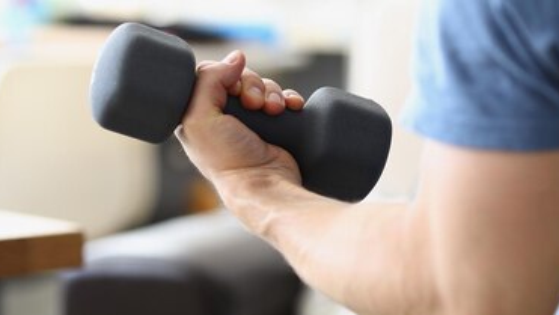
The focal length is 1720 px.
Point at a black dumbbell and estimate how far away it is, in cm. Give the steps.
Location: (311, 134)
Endpoints: (94, 68), (386, 159)
Span in the image = sqrt((386 - 94)^2 + (159 - 68)^2) = 306 px
Real span: about 21.5 cm
Depth = focal length * real span / span in the image = 1720 * 21.5 / 306 = 120.8 cm
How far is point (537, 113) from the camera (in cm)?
100.3
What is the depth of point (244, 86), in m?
1.222
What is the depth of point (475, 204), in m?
1.000
